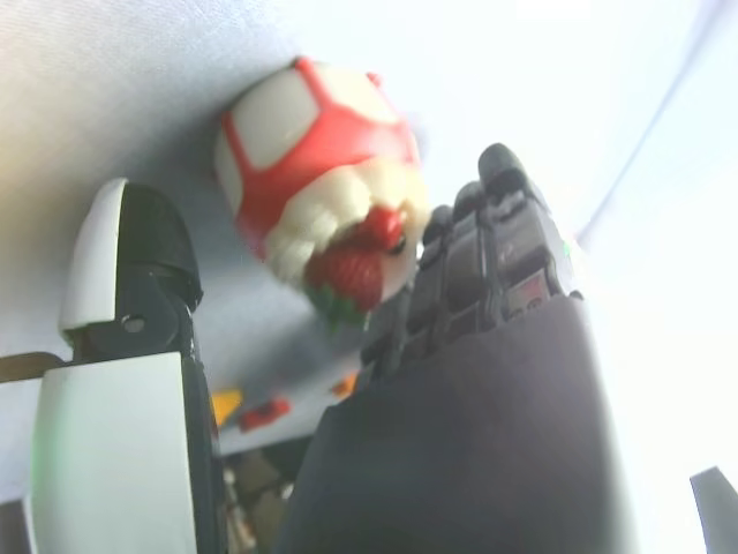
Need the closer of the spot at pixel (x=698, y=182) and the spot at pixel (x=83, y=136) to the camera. spot at pixel (x=83, y=136)
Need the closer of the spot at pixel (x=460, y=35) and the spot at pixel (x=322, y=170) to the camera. spot at pixel (x=322, y=170)
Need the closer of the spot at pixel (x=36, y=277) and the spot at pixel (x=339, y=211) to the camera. spot at pixel (x=339, y=211)
